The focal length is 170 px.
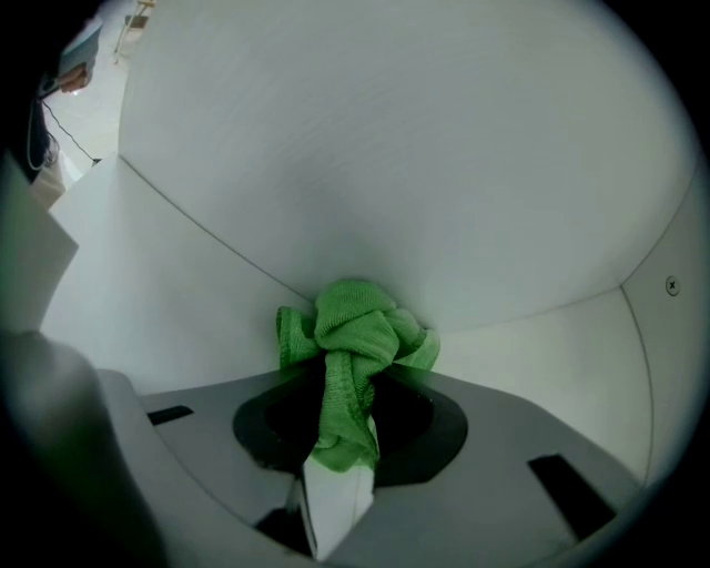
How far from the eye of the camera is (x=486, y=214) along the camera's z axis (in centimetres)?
5.1

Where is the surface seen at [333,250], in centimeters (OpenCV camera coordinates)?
(-1.0, -1.4, 7.5)

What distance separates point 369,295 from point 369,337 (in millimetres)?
24

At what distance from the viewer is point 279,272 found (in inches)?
3.48

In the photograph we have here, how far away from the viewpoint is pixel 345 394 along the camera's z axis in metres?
0.078

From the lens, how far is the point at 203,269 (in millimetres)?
60

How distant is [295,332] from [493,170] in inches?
4.46

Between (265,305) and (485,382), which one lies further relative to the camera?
(485,382)

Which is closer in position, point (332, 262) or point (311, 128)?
point (311, 128)

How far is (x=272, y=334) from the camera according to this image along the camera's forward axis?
0.273 ft

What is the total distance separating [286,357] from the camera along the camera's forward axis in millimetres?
84

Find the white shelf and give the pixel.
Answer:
(533, 344)

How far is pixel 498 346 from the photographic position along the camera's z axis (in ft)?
0.369

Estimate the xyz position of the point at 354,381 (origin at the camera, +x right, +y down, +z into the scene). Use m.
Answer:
(0.000, 0.054, 0.083)

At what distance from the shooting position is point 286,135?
0.126 ft

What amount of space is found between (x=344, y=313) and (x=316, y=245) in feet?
0.131

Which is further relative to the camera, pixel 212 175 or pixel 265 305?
pixel 265 305

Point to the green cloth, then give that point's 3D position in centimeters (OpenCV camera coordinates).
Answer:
[353,322], at (-0.1, 2.3, 9.1)

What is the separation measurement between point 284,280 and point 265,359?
45mm
